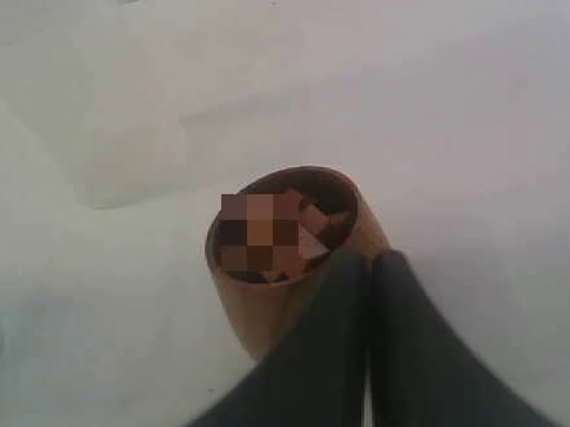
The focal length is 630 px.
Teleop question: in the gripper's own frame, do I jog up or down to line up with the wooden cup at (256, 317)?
down
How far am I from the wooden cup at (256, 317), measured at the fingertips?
13.0 cm
